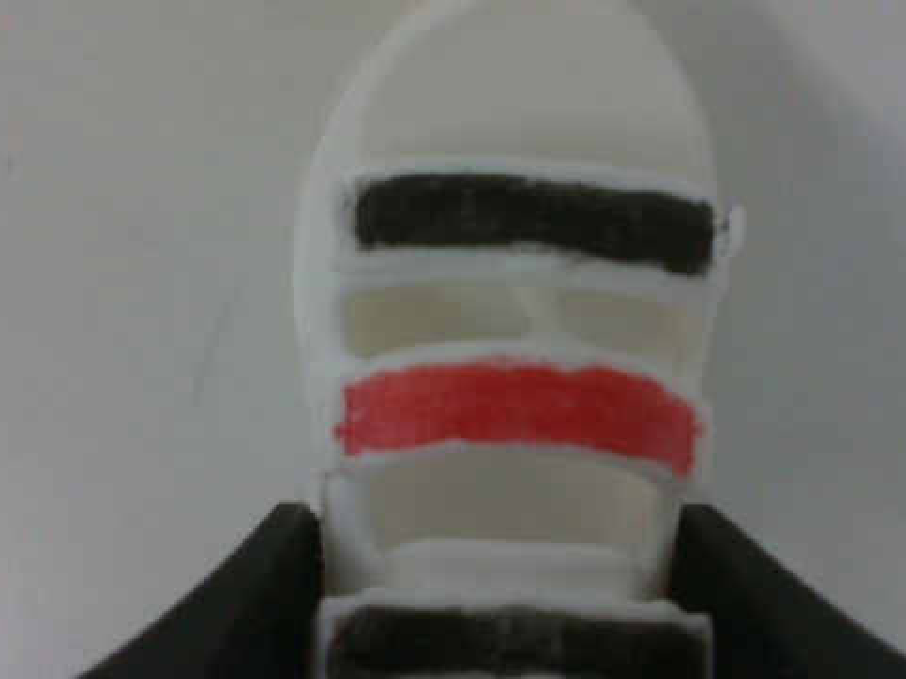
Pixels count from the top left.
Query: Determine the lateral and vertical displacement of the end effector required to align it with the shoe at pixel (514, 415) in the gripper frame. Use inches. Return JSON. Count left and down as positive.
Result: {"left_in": 0.0, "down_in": -1.4}
